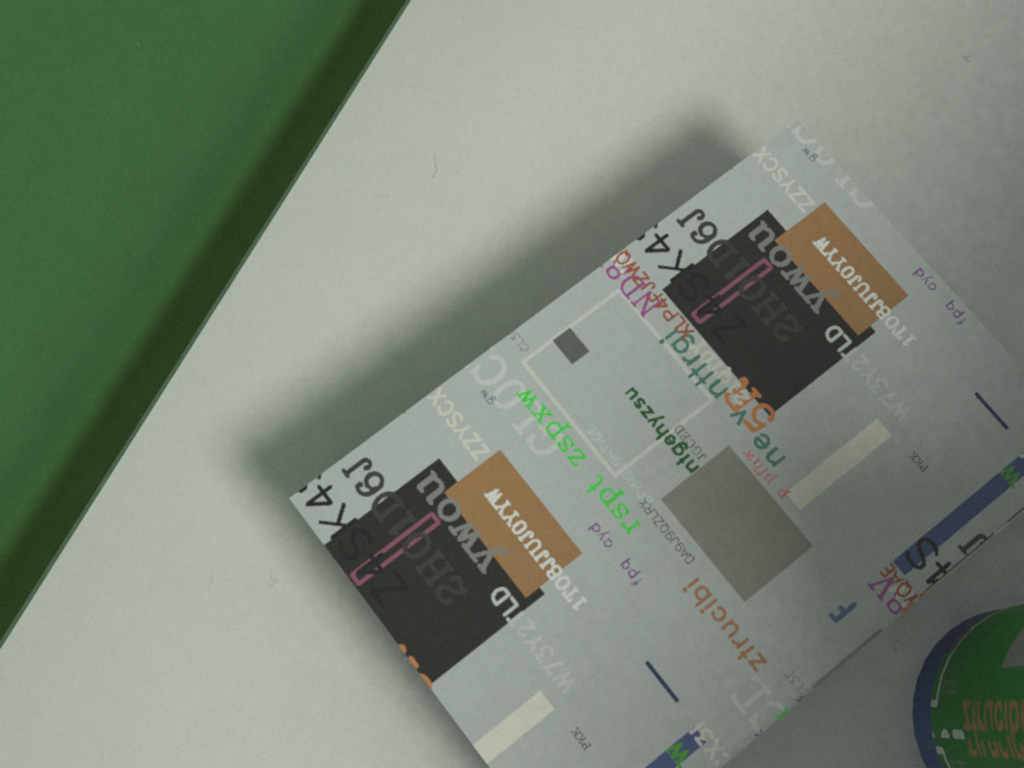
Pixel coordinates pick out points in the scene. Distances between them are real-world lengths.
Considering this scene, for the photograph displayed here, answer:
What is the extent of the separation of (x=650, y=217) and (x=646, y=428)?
0.263 feet

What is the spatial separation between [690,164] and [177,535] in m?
0.186

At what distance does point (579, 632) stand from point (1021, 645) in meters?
0.102

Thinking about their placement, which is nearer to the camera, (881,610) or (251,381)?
(881,610)

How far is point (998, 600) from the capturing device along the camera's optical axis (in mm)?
351

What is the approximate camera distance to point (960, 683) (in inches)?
12.28

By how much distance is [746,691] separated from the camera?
0.311 m

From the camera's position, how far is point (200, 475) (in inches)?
14.07

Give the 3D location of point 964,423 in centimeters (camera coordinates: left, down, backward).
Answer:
(-11.8, 1.0, -32.9)

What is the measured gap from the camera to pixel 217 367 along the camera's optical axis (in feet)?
1.198

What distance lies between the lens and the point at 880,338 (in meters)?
0.334

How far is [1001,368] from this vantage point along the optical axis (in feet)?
1.091

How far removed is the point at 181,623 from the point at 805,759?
17.3cm

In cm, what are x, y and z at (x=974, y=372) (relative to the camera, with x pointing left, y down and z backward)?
(-12.1, -0.3, -33.2)

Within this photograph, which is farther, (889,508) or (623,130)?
(623,130)

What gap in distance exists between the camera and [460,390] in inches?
12.96

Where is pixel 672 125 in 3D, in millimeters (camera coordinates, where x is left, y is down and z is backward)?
(-49, -79, -386)

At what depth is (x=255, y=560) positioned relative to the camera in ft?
1.153

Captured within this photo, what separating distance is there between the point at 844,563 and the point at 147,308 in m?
0.217

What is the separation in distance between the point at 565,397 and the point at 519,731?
0.085 meters
